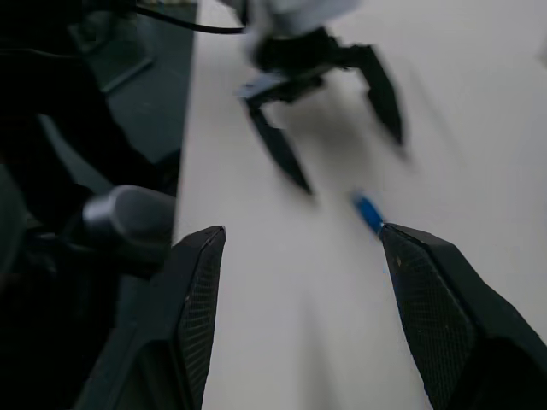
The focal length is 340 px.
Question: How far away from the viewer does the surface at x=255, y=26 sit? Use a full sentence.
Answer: The surface at x=255, y=26 lies at roughly 18.7 centimetres from the camera.

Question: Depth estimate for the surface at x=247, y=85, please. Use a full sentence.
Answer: The image puts the surface at x=247, y=85 at a depth of 24.4 centimetres.

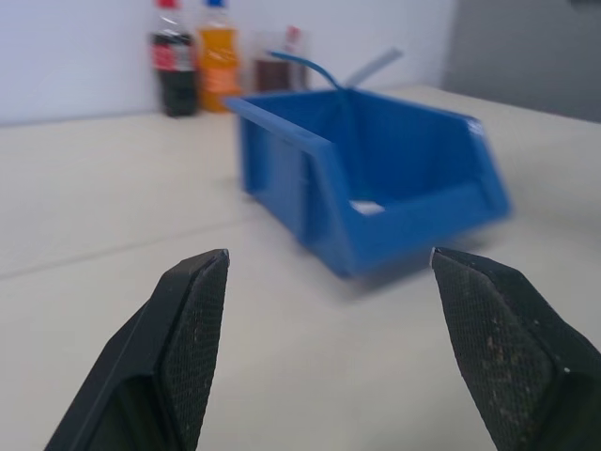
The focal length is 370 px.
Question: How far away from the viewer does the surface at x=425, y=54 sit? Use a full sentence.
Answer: The surface at x=425, y=54 lies at roughly 83.2 centimetres from the camera.

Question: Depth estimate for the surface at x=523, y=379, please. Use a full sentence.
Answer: The image puts the surface at x=523, y=379 at a depth of 6.3 centimetres.

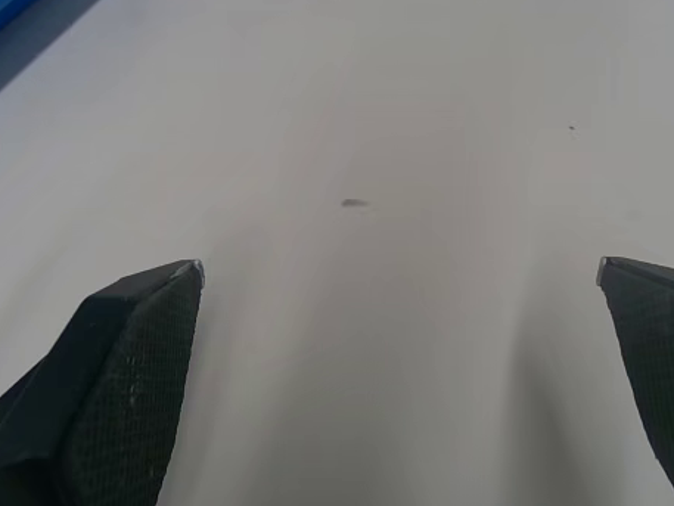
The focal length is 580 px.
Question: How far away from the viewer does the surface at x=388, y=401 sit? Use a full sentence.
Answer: The surface at x=388, y=401 lies at roughly 12.3 centimetres from the camera.

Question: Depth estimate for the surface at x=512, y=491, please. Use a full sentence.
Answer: The image puts the surface at x=512, y=491 at a depth of 11.3 centimetres.

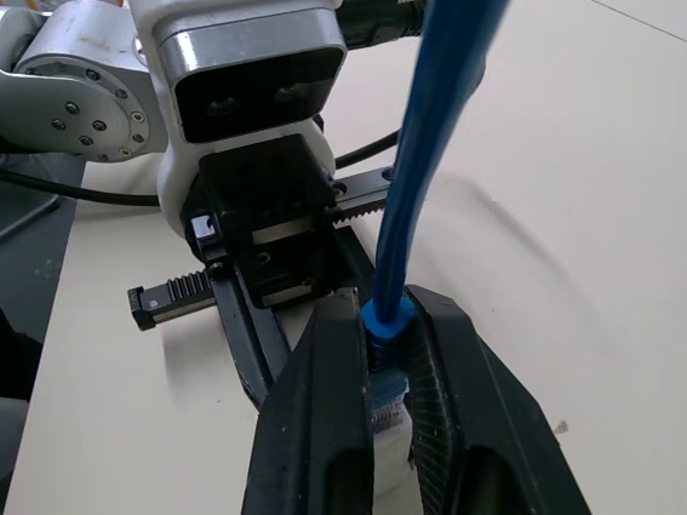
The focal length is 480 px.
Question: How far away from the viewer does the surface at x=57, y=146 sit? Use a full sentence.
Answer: The surface at x=57, y=146 lies at roughly 21.3 centimetres from the camera.

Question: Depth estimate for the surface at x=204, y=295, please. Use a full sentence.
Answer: The image puts the surface at x=204, y=295 at a depth of 16.3 centimetres.

